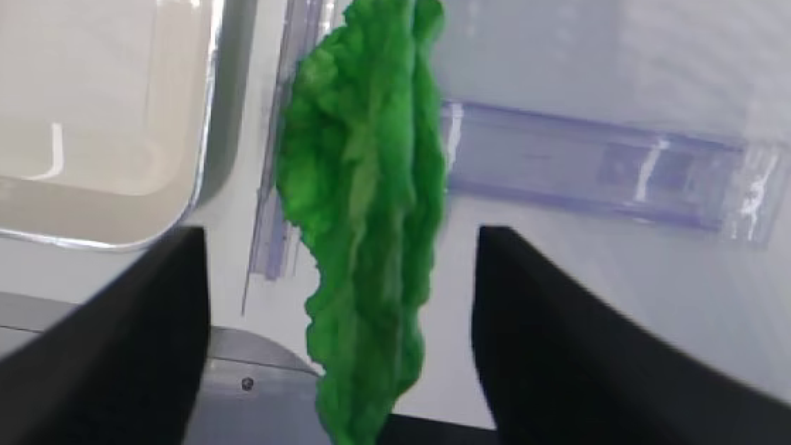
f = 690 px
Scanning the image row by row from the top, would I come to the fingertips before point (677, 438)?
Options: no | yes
yes

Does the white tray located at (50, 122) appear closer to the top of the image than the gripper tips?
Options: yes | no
yes

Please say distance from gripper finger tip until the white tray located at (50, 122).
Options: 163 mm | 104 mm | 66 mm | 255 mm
163 mm

